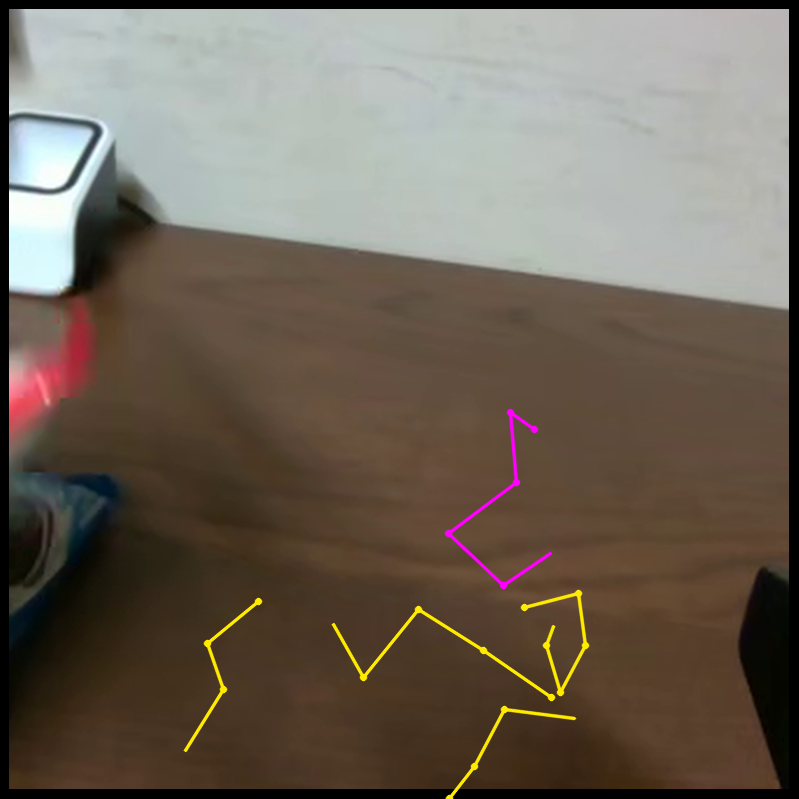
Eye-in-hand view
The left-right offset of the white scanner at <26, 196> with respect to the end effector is 199 mm to the left.
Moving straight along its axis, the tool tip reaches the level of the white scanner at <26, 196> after 384 mm.
